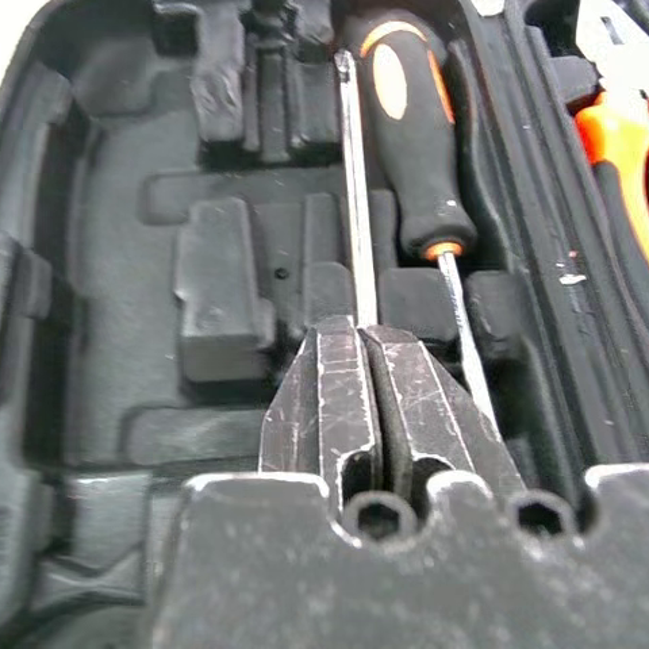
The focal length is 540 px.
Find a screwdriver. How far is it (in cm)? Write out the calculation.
Pixel: (411, 118)
Edges: (399, 236), (470, 218)
Apparent size = sqrt((470 - 399)**2 + (236 - 218)**2) = 73 px
Physical size ~ 1.9 cm
Depth = focal length * physical size / apparent size = 540 * 1.9 / 73 = 14.1 cm
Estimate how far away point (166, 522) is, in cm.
10.4
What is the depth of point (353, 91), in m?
0.159
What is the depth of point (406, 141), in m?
0.148
